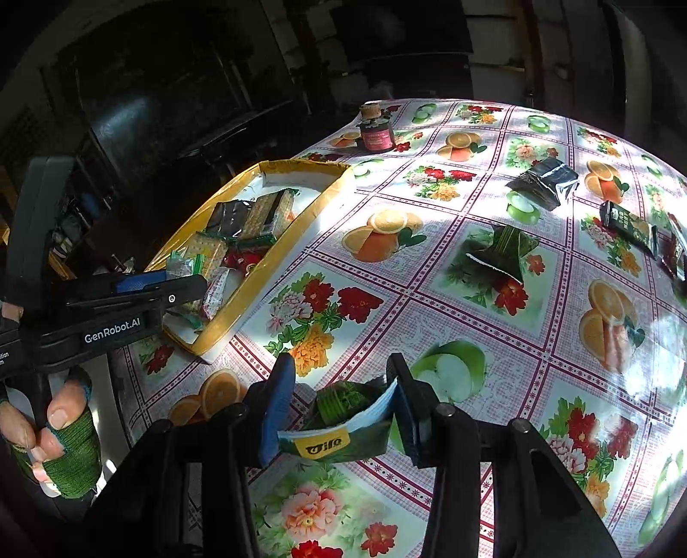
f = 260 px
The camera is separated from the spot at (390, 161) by 386 mm.
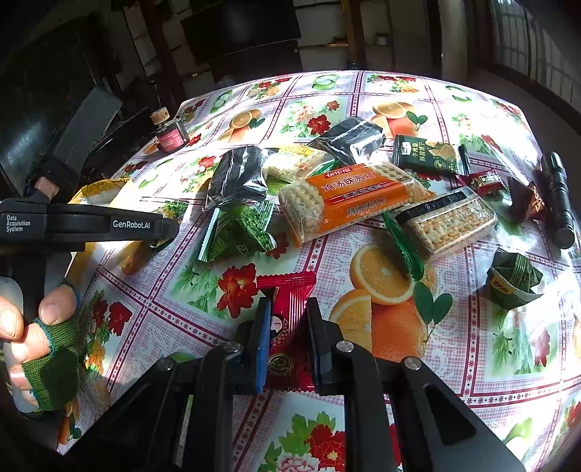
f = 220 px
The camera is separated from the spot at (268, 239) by 156 mm.
